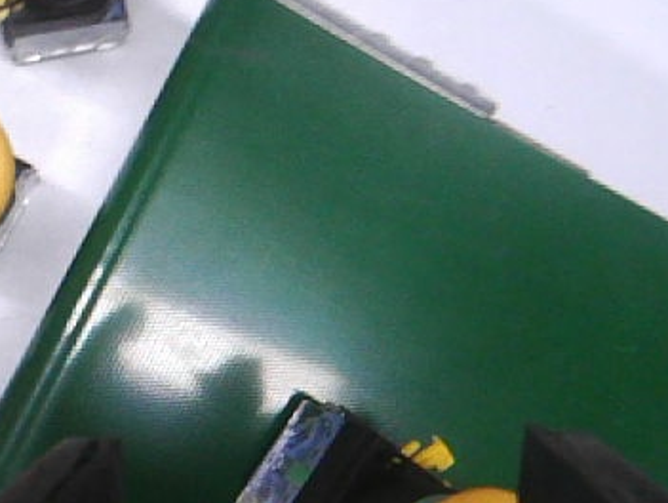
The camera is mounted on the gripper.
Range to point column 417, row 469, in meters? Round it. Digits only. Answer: 0.22
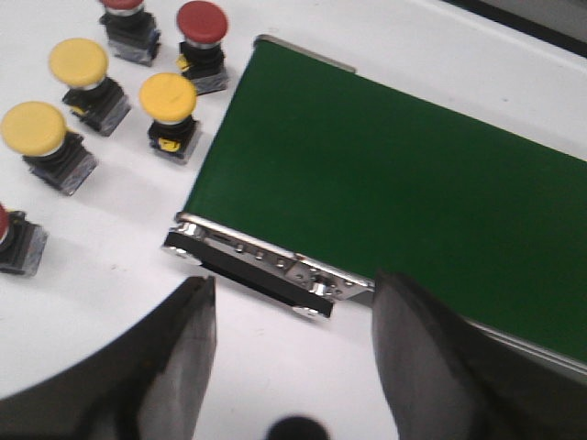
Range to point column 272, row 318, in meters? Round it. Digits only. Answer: 0.34
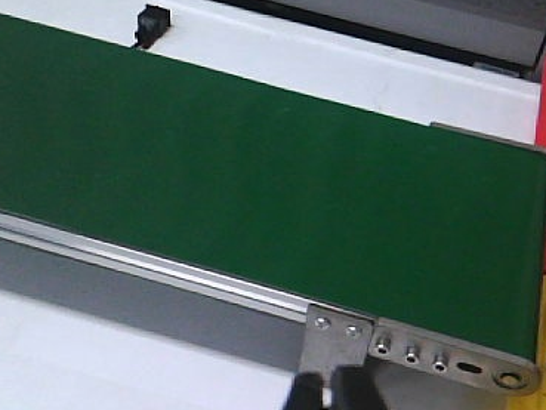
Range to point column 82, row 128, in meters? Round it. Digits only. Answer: 0.42
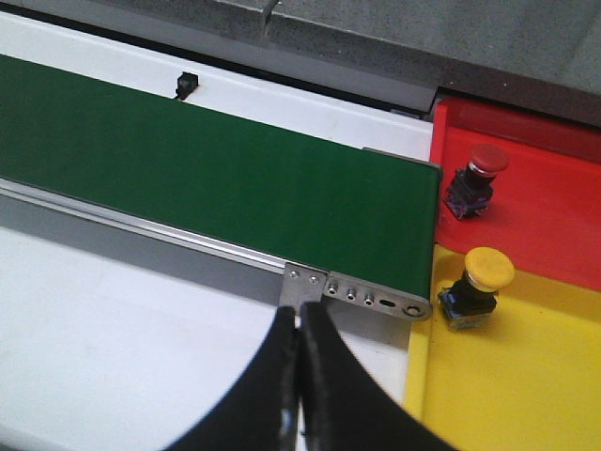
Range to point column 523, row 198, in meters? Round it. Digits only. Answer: 0.52
